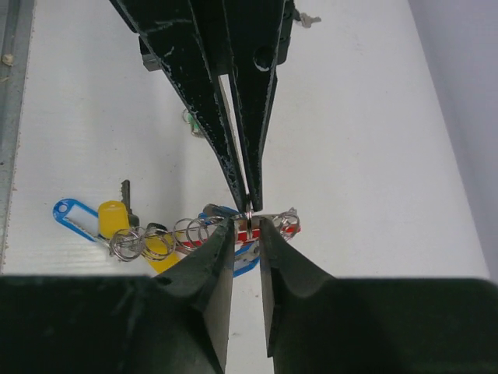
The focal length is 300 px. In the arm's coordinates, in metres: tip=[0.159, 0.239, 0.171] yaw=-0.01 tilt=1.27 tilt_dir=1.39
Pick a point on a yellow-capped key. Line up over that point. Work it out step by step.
Yellow-capped key: pixel (113, 213)
Where the gripper would land: (167, 258)
Error right in the image ≈ -0.053 m
Error up in the image ≈ 0.030 m
Image right, in the arm's axes = (cos(yaw), sin(yaw)) = (cos(-0.01), sin(-0.01)) = (1.000, -0.010)
Image up, in the arm's axes = (-sin(yaw), cos(yaw)) = (0.010, 1.000)
Move = error right × image right + error up × image up = -0.053 × (1.000, -0.010) + 0.030 × (0.010, 1.000) = (-0.053, 0.031) m
Goal = tip + move = (0.159, 0.239) + (-0.053, 0.031) = (0.106, 0.270) m
Distance to move = √((-0.053)² + 0.031²) = 0.061 m
Lined up before moving (within 0.02 m)? 0.061 ≥ 0.02, so no
